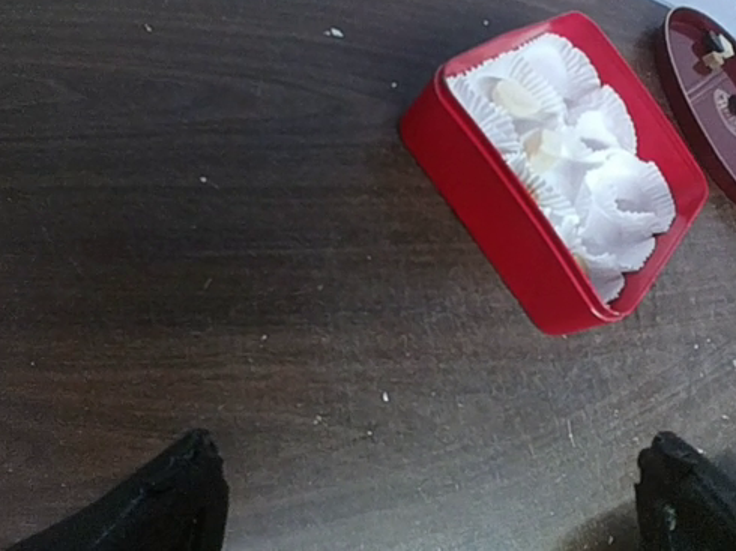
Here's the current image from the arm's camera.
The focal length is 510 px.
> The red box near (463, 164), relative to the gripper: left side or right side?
Looks like right.
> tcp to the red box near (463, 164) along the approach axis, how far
Still 213 mm.
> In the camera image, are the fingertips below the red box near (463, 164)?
Yes.
